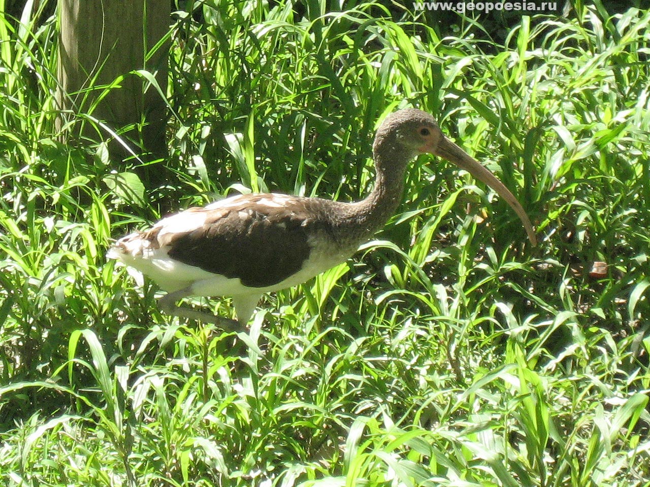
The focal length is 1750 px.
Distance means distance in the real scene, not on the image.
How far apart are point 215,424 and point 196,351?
0.96m

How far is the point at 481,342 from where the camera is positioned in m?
8.09

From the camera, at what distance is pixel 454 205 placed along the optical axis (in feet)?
30.1

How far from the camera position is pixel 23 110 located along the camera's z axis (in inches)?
376

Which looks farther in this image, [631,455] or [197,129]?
[197,129]

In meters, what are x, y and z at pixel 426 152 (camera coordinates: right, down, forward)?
(0.48, -0.43, 8.31)

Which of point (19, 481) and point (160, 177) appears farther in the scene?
point (160, 177)

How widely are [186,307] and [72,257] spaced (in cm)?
61

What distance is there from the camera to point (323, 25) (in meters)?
10.3

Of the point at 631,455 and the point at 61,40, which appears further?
the point at 61,40

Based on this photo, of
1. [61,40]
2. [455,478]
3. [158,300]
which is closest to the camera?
[455,478]

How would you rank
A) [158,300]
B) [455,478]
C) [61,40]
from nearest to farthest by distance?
[455,478] < [158,300] < [61,40]

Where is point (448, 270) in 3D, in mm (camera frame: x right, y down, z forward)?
(636, 138, 9047)

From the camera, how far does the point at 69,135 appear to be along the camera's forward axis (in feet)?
31.3

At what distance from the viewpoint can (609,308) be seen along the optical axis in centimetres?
855

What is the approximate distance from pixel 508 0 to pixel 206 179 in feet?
17.9

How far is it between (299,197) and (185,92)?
6.03 ft

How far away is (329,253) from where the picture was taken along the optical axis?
790 cm

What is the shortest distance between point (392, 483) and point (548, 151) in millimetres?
3701

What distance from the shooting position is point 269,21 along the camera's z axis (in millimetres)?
10109

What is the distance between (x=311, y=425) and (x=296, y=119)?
290 centimetres

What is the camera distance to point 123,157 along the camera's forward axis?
9.80 meters

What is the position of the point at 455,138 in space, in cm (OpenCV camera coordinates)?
(73, -59, 977)
